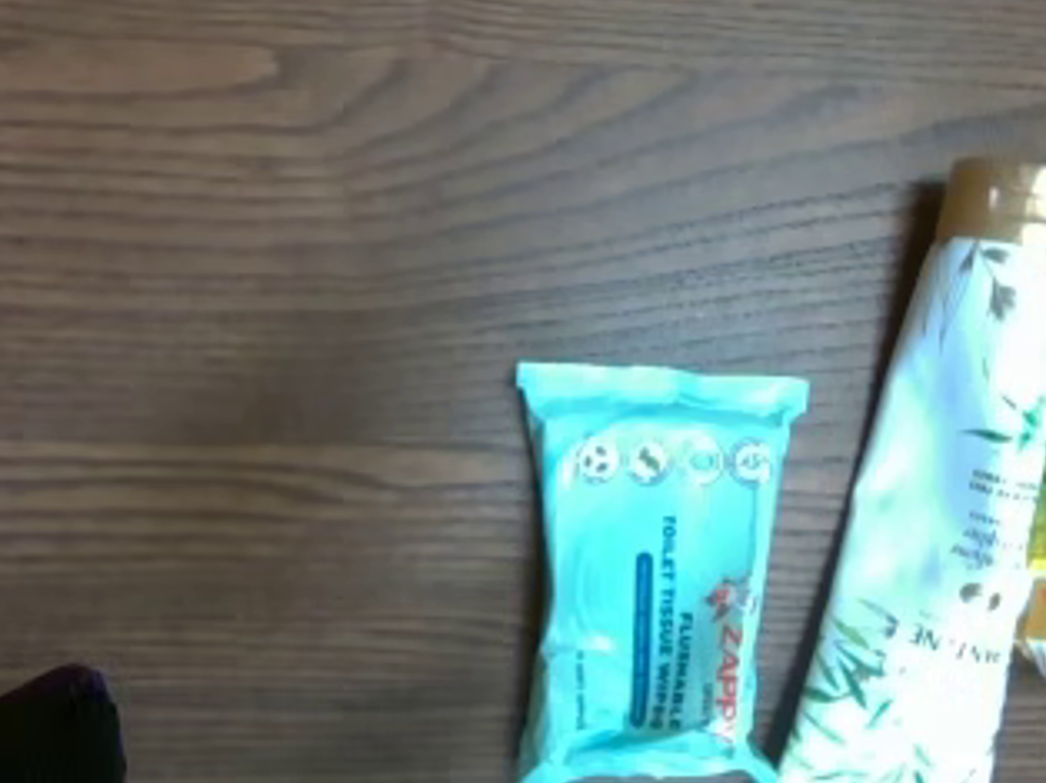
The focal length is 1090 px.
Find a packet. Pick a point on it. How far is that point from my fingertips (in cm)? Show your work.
Where the fingertips would meet: pixel (658, 729), depth ≈ 9.5 cm
Packet: pixel (657, 444), depth ≈ 31.7 cm
Ahead = object depth − fingertip depth = 31.7 − 9.5 = 22.2 cm
Right of the fingertips ≈ -0.3 cm
Down from the fingertips ≈ -0.5 cm
Distance = √(ahead² + right² + down²) = √(22.2² + (-0.3)² + (-0.5)²) = 22.2 cm
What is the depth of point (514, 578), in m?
0.332
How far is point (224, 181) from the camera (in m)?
0.329
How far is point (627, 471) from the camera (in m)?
0.316
